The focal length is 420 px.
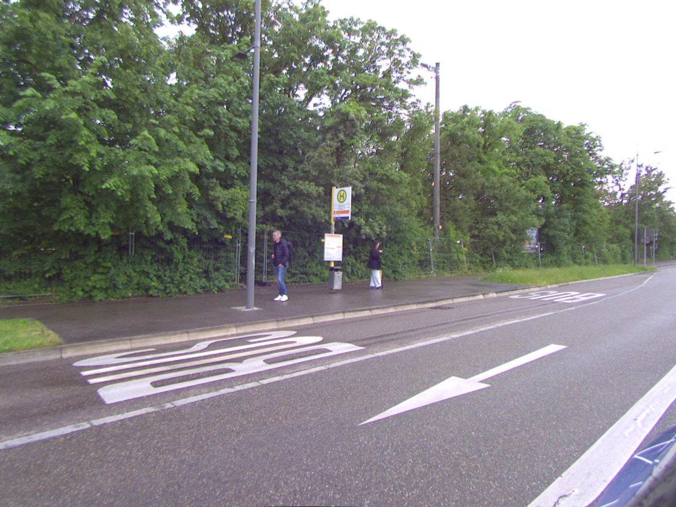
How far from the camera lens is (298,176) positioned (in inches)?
593

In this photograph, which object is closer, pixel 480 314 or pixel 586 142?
pixel 480 314

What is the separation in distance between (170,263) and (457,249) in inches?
685

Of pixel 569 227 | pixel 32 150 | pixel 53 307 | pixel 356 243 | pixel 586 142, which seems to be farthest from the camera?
pixel 586 142

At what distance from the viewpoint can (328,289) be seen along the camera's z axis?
1446cm

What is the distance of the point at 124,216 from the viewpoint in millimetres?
10580

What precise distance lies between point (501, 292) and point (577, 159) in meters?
24.9

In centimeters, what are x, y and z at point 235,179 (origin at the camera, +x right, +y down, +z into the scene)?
(-351, -242, 1403)

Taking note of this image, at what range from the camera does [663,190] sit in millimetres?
55500

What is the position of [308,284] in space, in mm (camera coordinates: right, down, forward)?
(-1135, 1111, 15906)

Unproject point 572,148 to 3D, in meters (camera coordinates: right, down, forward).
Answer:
(19.46, -8.43, 36.26)

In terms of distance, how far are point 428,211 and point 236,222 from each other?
544 inches

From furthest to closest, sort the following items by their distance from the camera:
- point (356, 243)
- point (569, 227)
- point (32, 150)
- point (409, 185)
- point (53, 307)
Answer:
point (569, 227) > point (409, 185) > point (356, 243) > point (53, 307) > point (32, 150)

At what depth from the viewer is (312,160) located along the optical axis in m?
15.7

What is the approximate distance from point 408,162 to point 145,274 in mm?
15245

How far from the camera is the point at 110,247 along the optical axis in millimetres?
11015

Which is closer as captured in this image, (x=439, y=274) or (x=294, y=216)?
(x=294, y=216)

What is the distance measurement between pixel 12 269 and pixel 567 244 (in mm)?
36074

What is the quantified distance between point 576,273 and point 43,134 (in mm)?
23672

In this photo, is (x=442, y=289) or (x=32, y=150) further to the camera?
(x=442, y=289)

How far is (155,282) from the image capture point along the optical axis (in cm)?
1162

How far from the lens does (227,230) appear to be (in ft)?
44.7

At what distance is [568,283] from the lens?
820 inches
